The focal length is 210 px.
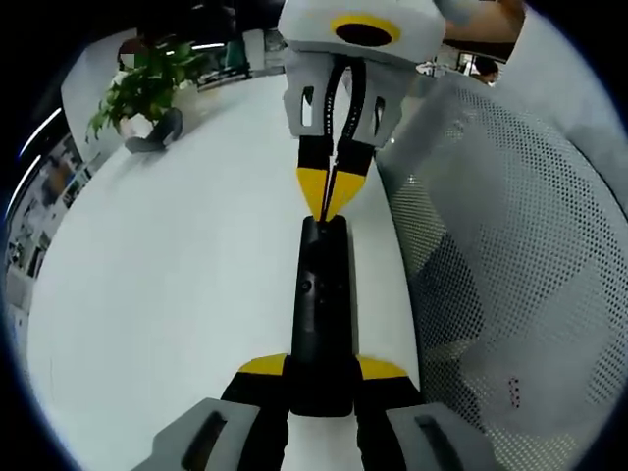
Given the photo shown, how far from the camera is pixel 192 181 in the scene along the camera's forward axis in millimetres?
243

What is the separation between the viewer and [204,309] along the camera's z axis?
0.465ft

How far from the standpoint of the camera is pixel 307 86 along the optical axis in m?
0.091

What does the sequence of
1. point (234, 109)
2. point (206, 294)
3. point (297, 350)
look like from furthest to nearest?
point (234, 109) → point (206, 294) → point (297, 350)

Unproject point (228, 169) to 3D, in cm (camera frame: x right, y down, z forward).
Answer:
(-13.5, -11.7, 25.1)

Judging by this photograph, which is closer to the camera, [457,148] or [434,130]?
[457,148]

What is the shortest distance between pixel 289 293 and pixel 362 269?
5.9cm

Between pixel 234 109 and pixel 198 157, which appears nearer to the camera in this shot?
pixel 198 157

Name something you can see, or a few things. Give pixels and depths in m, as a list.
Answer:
- remote control (320,314): 0.114 m

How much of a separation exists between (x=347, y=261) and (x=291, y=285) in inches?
1.89

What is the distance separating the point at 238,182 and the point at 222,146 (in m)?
0.141

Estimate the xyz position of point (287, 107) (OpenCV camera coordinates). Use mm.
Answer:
(-22, -85, 99)

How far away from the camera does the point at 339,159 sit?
0.389 ft

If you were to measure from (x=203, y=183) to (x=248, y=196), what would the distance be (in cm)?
8.8

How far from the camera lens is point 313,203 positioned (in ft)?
0.453

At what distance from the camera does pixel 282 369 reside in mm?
85

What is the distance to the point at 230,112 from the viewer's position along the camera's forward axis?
43.7 cm

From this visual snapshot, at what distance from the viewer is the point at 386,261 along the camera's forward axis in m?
0.165
